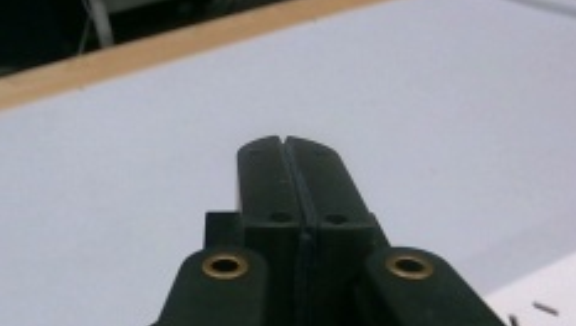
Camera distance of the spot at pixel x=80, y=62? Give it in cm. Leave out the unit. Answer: 47.9
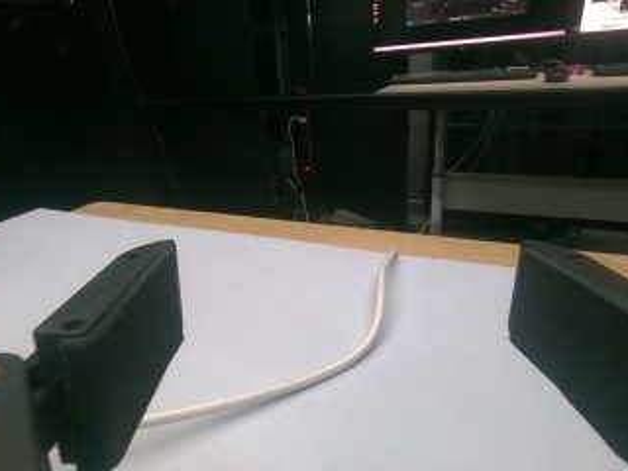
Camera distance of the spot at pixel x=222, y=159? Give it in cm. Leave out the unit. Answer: 173.4
